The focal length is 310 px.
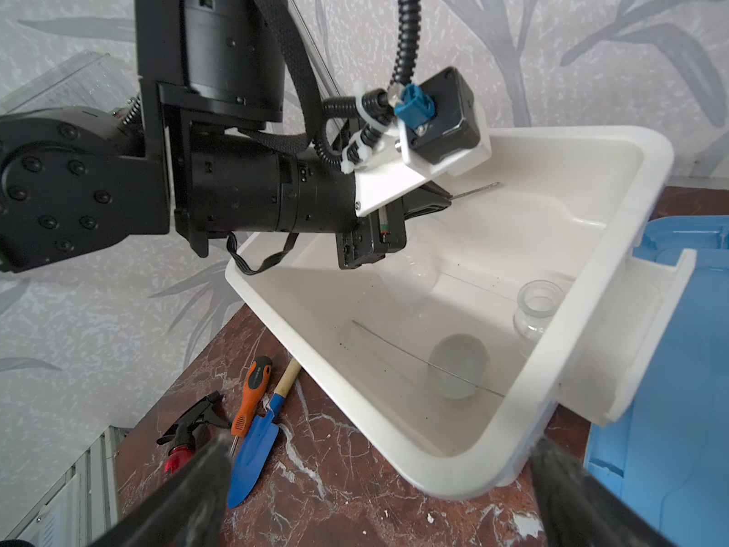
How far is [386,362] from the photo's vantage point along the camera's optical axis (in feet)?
1.240

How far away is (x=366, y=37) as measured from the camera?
52.2 cm

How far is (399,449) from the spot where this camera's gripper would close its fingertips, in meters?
0.059

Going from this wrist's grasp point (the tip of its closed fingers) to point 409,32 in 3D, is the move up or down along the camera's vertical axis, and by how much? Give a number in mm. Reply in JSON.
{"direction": "up", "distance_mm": 141}

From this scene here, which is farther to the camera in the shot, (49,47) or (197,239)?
(49,47)

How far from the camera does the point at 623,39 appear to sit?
313 millimetres

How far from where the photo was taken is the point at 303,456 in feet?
1.184

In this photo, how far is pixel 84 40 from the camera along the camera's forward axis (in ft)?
1.466

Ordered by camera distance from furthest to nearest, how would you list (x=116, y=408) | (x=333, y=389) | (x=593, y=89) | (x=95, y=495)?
1. (x=116, y=408)
2. (x=95, y=495)
3. (x=593, y=89)
4. (x=333, y=389)

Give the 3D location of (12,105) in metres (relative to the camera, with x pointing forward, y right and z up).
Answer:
(0.411, -0.447, 0.200)

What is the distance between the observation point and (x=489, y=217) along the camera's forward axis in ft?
1.019

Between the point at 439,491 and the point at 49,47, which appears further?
the point at 49,47

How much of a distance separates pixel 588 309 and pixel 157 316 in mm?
672

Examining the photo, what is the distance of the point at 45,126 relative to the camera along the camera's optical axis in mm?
134

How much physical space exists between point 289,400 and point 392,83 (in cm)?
38.6

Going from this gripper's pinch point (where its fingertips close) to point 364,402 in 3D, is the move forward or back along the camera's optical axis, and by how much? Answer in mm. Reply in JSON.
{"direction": "forward", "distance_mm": 74}

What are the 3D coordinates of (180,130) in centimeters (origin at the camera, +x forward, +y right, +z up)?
(17.4, -10.1, 7.4)

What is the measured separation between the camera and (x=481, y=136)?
16.0 cm

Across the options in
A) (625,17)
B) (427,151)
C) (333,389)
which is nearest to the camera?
(427,151)

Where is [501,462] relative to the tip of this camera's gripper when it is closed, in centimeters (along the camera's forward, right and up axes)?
(2.7, 5.3, -2.0)

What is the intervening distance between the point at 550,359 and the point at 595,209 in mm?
155

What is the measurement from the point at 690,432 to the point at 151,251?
719 millimetres

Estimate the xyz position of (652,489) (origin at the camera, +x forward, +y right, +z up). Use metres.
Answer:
(0.206, 0.202, -0.142)

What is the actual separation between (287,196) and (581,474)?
0.616ft

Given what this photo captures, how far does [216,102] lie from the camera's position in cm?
16.5

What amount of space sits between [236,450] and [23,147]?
0.386m

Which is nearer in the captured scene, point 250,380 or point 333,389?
point 333,389
